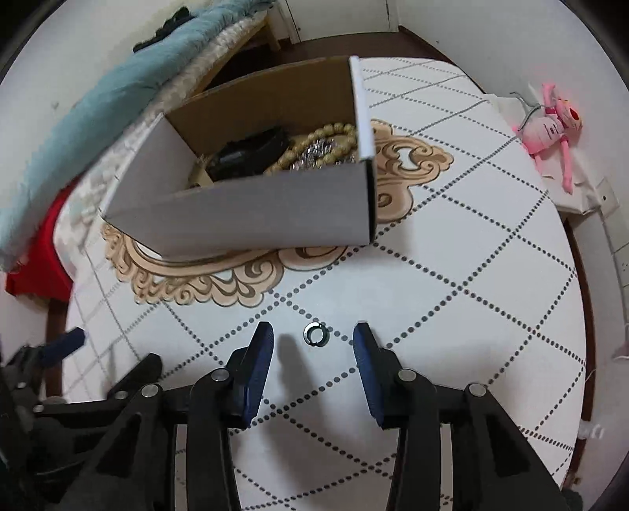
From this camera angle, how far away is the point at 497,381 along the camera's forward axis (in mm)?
97

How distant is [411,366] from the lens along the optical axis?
0.115 metres

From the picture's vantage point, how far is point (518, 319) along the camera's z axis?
0.345ft

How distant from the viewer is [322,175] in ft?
0.296

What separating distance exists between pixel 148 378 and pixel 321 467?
117 mm

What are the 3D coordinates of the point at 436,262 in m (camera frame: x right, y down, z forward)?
(0.074, -0.003, 0.131)

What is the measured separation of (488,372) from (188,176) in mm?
293

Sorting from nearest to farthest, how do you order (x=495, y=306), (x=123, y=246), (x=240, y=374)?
(x=240, y=374) → (x=495, y=306) → (x=123, y=246)

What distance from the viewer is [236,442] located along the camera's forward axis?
0.118 meters

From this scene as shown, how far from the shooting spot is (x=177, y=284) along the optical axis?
0.170 meters

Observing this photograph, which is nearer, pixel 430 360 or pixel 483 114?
pixel 430 360

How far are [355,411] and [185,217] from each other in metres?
0.143

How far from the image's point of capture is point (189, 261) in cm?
17.4

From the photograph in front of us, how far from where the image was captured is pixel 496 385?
96mm

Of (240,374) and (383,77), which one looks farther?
(383,77)

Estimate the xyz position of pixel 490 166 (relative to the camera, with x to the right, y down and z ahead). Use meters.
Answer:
(0.144, -0.081, 0.144)

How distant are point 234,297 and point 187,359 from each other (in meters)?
0.059
